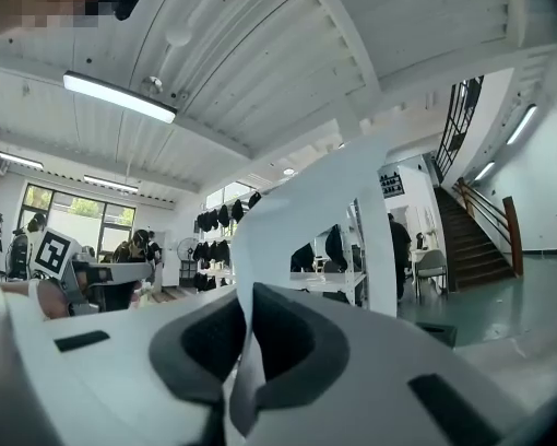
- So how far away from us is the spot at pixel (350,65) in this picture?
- 112.5 cm.
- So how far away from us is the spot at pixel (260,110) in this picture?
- 167.0 cm.
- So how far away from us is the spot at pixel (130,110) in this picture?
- 122.0 cm.
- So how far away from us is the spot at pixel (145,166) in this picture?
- 246.3 cm.
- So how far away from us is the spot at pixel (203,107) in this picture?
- 148.0 cm.
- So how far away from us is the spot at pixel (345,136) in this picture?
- 147.5 cm.
